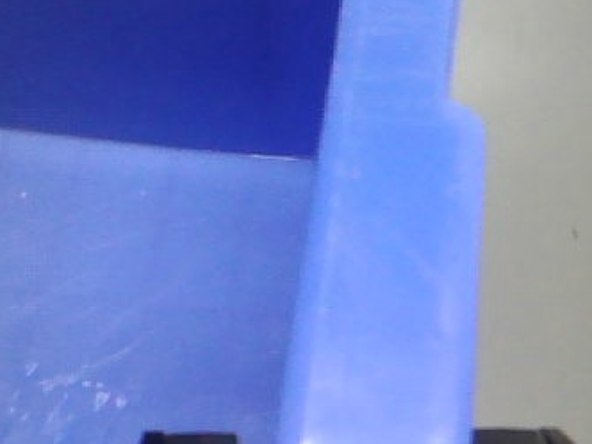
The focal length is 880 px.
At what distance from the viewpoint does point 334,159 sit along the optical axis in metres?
0.114

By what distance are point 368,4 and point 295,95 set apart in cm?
17.8

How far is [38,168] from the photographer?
1.029 feet

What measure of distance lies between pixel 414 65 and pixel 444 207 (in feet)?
0.073

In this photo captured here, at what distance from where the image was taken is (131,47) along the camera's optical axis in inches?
9.68

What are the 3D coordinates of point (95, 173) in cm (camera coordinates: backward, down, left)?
(-30.9, -1.6, 6.9)

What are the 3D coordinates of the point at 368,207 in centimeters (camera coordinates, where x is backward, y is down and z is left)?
(-10.8, -0.2, -0.9)

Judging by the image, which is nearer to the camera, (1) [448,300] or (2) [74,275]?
(1) [448,300]

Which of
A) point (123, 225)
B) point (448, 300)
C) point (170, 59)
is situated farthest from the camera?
point (123, 225)

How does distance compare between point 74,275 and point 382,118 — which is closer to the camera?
point 382,118

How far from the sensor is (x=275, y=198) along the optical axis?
1.044 ft

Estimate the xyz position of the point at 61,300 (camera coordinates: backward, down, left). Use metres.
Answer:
(-0.283, 0.025, 0.074)

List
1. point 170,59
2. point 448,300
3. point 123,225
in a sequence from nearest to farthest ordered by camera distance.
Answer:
point 448,300
point 170,59
point 123,225

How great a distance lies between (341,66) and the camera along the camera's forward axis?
12.4 centimetres

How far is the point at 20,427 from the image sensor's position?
269mm

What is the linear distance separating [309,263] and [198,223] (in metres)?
0.198

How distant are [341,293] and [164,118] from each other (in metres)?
0.182

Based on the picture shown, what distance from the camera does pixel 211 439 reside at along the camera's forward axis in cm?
10.6

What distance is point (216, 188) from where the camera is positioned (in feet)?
1.044

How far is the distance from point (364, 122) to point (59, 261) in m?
0.195

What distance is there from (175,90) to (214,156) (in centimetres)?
5.6

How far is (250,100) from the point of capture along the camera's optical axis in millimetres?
283
